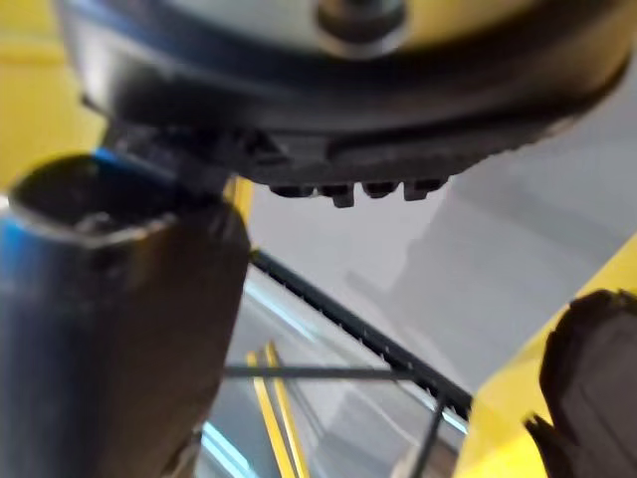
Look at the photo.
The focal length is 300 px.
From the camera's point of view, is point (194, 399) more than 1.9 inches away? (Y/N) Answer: Y.
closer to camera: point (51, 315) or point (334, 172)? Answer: Point (51, 315).
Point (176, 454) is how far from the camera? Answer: 2.8 inches.
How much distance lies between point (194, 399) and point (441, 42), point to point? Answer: 3.3 inches.
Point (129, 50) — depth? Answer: 1.9 inches.
